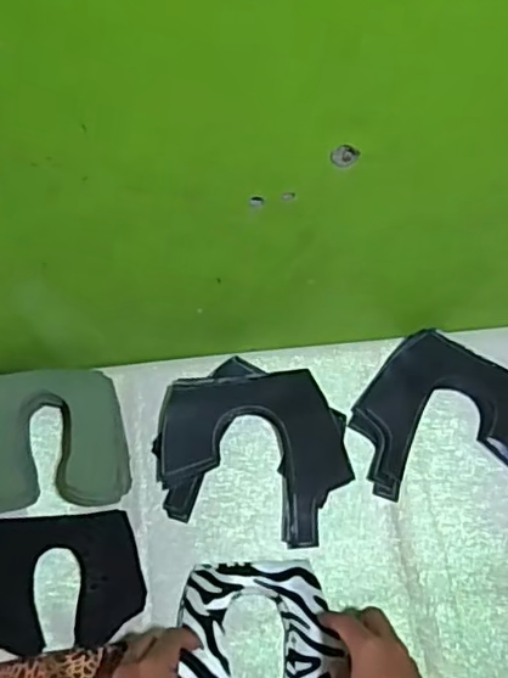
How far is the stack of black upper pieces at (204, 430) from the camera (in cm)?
72.8
